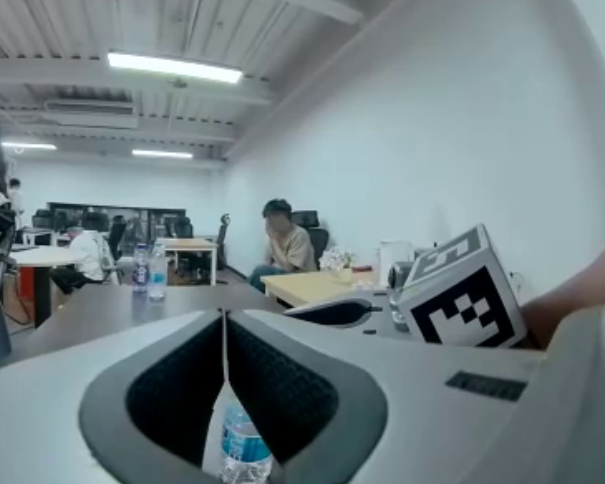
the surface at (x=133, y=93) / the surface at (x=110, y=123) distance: 2.2 feet
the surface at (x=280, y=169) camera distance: 11.1 feet
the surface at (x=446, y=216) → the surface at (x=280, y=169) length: 7.5 feet
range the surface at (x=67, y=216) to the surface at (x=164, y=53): 13.0 feet
